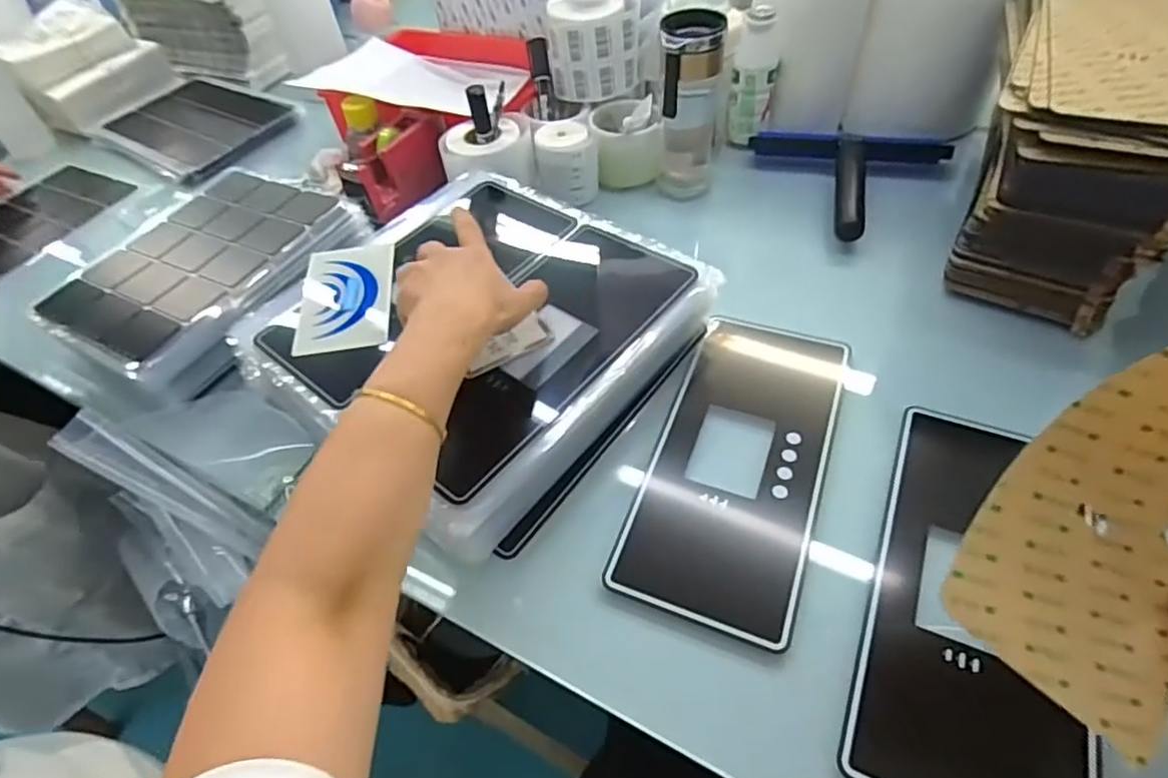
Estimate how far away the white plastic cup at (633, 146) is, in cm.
75.6
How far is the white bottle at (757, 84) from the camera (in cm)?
74.0
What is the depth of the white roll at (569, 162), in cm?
73.0
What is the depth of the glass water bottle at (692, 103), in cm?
69.0
